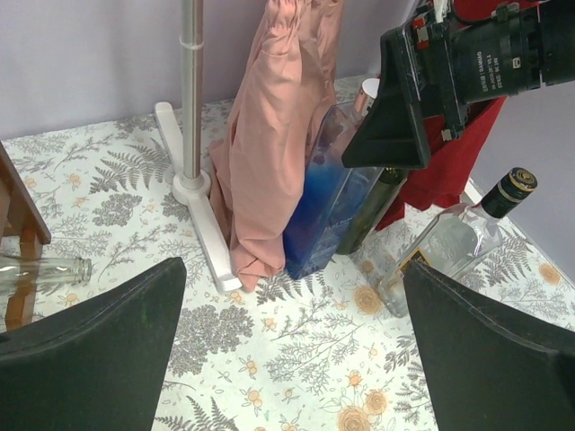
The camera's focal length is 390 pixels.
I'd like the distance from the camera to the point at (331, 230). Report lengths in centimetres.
Looks like 47.1 cm.
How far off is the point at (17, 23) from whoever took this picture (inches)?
Roughly 19.5 in from the viewpoint.
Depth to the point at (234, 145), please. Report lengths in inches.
About 14.9 in from the camera.
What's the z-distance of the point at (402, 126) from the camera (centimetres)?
The camera is 29.7 cm from the point at (402, 126).
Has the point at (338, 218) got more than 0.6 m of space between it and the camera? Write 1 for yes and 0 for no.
0
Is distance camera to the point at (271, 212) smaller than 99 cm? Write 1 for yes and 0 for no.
1
